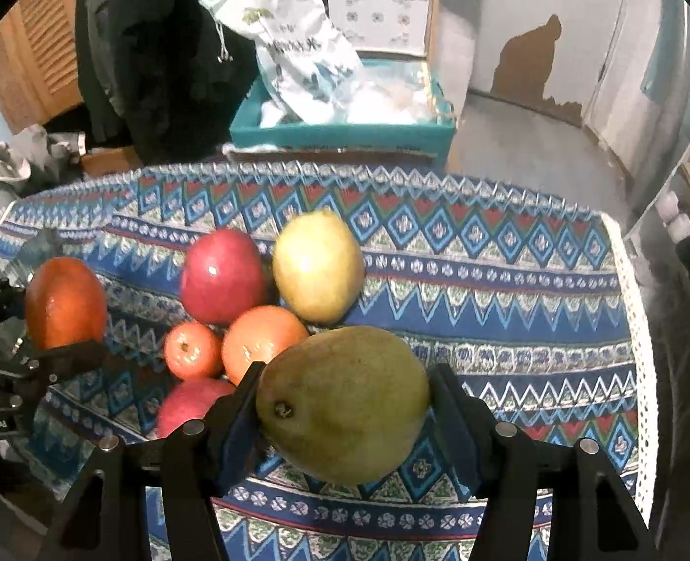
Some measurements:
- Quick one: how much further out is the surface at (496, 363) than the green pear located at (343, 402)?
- 13.1 cm
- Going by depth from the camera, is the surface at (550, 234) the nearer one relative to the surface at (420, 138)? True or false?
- True
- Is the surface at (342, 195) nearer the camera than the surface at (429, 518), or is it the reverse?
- The surface at (429, 518)
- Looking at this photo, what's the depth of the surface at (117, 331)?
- 22.5 cm
